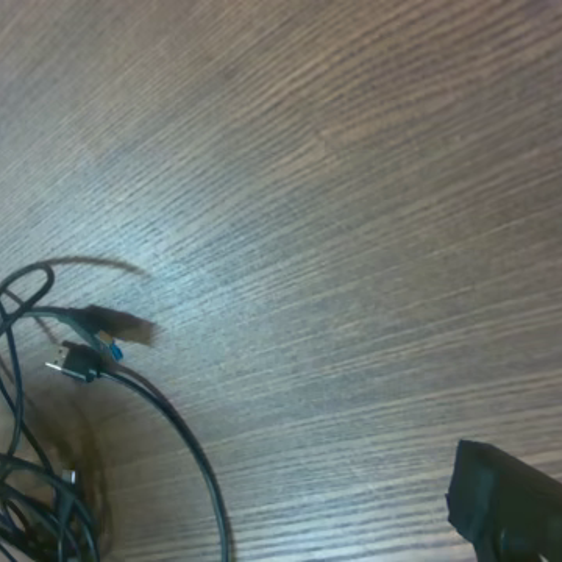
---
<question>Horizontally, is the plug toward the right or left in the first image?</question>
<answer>Left</answer>
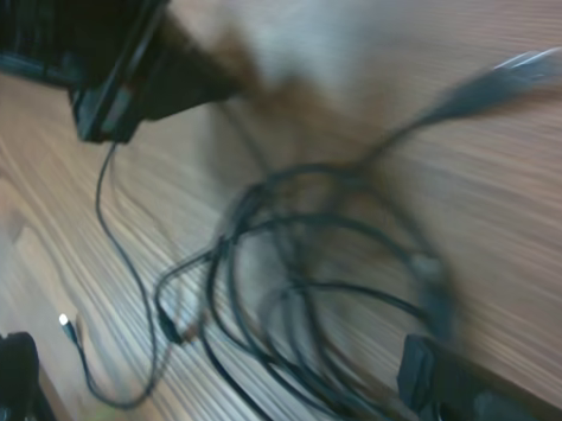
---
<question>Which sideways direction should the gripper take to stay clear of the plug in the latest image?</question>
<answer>Left</answer>
